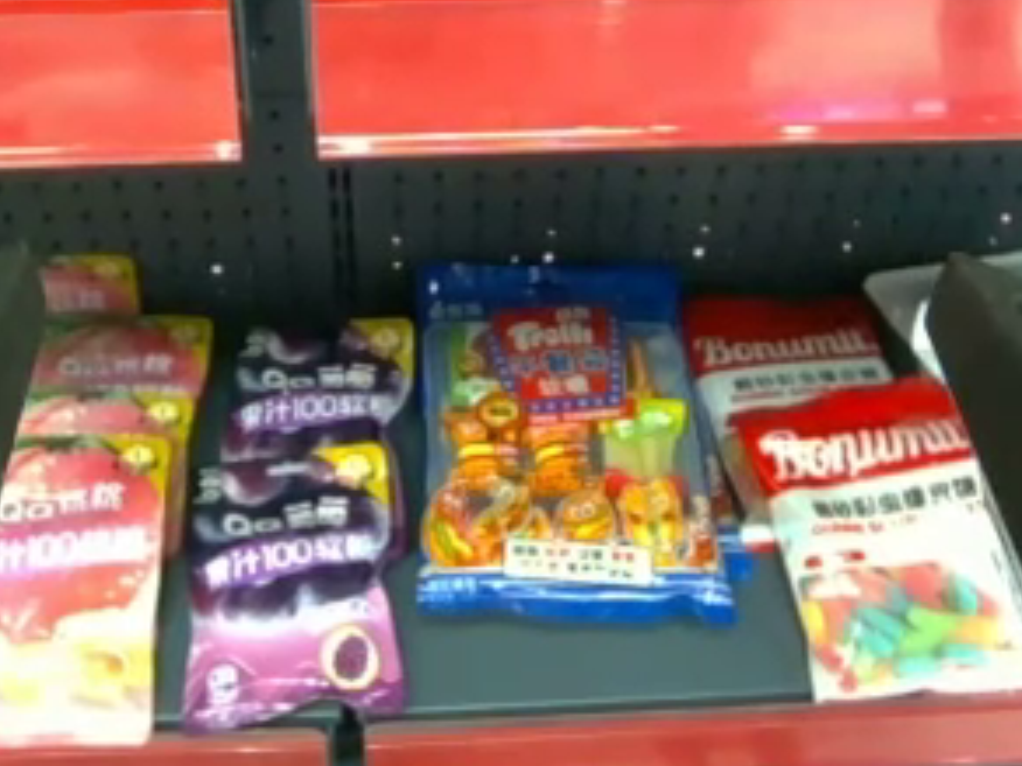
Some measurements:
Point to any snack bags.
568,445
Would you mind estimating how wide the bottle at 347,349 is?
There isn't a bottle in this view.
